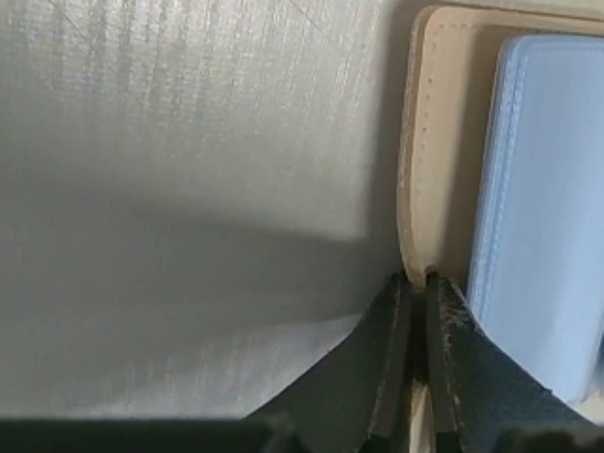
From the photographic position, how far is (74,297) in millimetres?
115

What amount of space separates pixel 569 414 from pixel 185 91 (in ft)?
0.23

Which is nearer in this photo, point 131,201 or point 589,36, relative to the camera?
point 131,201

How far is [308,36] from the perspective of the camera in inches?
4.65

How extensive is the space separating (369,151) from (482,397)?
5.9 centimetres

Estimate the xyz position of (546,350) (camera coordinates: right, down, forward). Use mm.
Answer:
(57, 29, 167)

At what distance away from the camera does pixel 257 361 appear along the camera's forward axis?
0.450ft

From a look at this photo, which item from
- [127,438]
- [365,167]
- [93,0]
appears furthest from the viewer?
[365,167]

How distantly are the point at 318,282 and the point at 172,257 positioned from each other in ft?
0.09

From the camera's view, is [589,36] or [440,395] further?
[589,36]

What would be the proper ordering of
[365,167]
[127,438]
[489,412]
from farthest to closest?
[365,167], [489,412], [127,438]

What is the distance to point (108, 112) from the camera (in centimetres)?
10.7

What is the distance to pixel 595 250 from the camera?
16.4 centimetres

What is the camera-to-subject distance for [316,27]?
11.8 centimetres

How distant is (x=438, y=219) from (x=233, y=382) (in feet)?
0.16

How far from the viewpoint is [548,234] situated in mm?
151

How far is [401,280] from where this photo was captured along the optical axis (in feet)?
0.46

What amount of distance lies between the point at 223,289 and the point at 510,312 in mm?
63

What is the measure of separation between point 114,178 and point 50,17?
0.077ft

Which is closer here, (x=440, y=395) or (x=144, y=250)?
(x=440, y=395)

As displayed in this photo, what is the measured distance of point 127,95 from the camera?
10.8 centimetres

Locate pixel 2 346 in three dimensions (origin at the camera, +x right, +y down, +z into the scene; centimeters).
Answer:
(-4.1, 1.7, 11.3)

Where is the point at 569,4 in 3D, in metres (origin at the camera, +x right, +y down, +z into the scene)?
(0.055, -0.046, 0.144)
